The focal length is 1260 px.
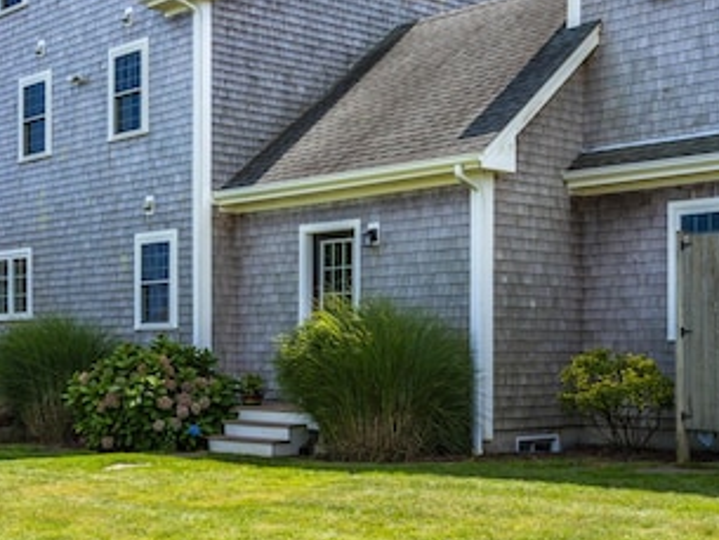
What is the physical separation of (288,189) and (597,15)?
13.2 ft

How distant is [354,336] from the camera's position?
1238 cm

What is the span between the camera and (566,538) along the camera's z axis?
7.19 m

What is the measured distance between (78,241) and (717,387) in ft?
33.5

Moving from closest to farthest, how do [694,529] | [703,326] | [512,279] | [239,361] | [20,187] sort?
1. [694,529]
2. [703,326]
3. [512,279]
4. [239,361]
5. [20,187]

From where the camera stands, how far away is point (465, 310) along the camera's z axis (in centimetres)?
1335

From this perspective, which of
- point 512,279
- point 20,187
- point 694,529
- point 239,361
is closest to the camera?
point 694,529

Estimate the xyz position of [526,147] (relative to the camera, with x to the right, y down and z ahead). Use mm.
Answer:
(1771, -1300, 13716)

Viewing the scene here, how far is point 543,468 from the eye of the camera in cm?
1123

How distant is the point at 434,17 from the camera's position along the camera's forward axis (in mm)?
18419

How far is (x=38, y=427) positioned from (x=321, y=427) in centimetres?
464

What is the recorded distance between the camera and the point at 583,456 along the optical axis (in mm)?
12847

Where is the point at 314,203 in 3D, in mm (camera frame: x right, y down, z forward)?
(-543, -790, 15224)

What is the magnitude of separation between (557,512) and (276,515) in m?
1.81

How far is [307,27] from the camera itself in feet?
57.7

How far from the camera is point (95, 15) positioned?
18168 mm

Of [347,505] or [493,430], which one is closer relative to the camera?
[347,505]

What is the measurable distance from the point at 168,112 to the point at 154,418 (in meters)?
4.72

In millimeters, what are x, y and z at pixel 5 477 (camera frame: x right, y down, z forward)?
(-3090, 1813, 10795)

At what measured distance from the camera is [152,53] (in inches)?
676

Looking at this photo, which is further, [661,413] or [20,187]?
[20,187]

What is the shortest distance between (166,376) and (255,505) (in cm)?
601
